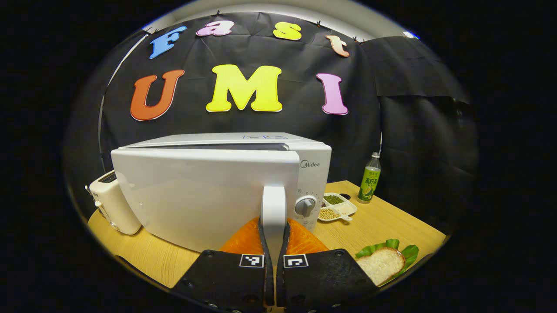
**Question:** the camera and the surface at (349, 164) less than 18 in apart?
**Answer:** No

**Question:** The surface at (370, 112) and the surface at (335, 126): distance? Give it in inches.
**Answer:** Approximately 10.4 in

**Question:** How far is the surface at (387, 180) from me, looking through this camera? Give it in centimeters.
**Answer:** Approximately 65.3 cm

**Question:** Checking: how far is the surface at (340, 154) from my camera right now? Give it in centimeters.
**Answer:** Approximately 68.2 cm

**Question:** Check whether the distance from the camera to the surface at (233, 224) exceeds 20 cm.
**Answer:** No

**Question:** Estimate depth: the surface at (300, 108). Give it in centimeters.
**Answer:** Approximately 60.5 cm

